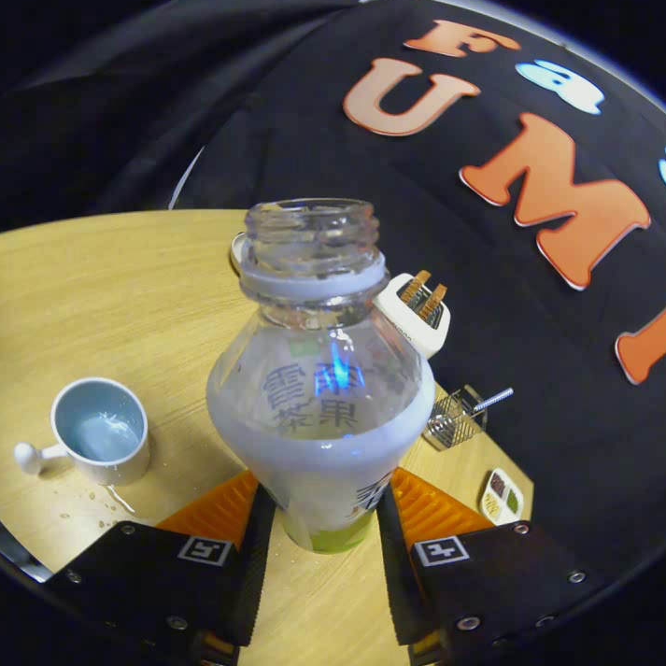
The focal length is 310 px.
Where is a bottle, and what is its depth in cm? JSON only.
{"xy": [322, 389], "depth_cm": 6.8}
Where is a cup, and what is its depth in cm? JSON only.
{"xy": [98, 415], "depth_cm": 20.8}
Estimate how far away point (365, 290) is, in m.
0.067
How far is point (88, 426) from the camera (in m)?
0.197
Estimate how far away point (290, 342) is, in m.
0.070
